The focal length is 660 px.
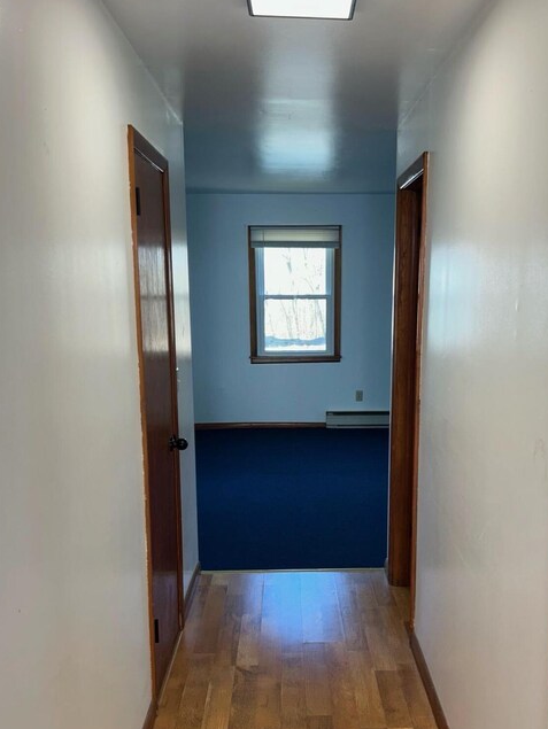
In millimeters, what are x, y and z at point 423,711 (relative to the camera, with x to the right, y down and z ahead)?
(578, 1345, 2465)

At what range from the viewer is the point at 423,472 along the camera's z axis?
9.12 feet

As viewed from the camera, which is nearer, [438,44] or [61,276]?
[61,276]

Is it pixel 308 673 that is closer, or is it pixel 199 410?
pixel 308 673

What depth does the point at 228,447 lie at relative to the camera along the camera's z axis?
645 cm

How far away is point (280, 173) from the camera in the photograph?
5.42m

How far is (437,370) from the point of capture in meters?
2.52

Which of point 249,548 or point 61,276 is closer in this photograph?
point 61,276

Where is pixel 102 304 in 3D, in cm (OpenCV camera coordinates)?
(-48, -17, 191)

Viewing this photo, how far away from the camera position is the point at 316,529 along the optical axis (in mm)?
4351

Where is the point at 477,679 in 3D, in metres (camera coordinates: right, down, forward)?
(0.61, 0.94, 1.90)

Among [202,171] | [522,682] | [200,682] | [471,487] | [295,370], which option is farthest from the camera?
[295,370]

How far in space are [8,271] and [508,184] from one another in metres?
1.21

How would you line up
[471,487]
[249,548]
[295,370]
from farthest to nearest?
1. [295,370]
2. [249,548]
3. [471,487]

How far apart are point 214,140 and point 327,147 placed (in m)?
0.73

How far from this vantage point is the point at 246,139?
154 inches

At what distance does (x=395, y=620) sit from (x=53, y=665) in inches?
85.5

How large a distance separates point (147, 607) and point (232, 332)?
4.82 meters

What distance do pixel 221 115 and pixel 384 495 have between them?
301 cm

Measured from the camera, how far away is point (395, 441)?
3583 millimetres

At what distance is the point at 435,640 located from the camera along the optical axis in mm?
2498

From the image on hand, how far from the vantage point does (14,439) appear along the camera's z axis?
1.25 metres

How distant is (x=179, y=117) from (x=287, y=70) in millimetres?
896
